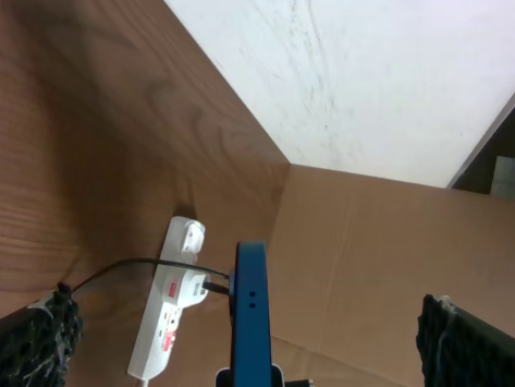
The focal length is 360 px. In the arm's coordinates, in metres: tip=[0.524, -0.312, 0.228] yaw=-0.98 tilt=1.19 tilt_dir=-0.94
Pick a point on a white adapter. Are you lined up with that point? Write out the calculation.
White adapter: at (176, 292)
Where the gripper would land if lowered vertically: left of the picture
Error right in the picture ≈ 0.210 m
Error up in the picture ≈ -0.212 m
Picture right, in the arm's axes = (cos(yaw), sin(yaw)) = (cos(-0.98), sin(-0.98)) = (0.557, -0.830)
Picture up, in the arm's axes = (-sin(yaw), cos(yaw)) = (0.830, 0.557)
Move = error right × picture right + error up × picture up = 0.210 × (0.557, -0.830) + (-0.212) × (0.830, 0.557) = (-0.059, -0.292) m
New position = tip + move = (0.524, -0.312) + (-0.059, -0.292) = (0.465, -0.604) m
Length of the move = √((-0.059)² + (-0.292)²) = 0.298 m
Lined up (within 0.02 m)? 0.298 ≥ 0.02, so no
